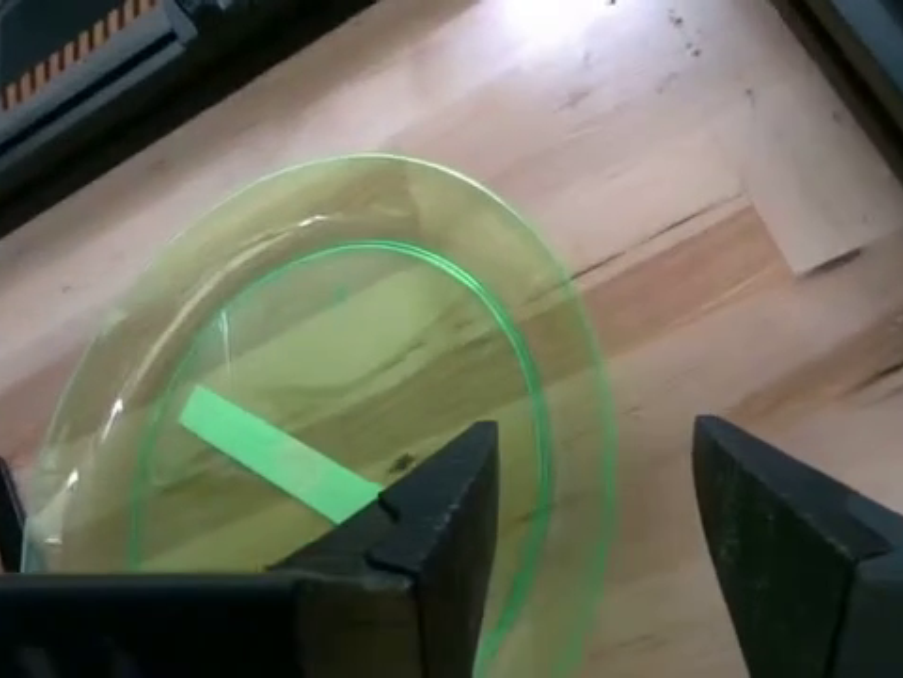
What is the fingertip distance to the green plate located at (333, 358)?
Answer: Approx. 8.4 centimeters
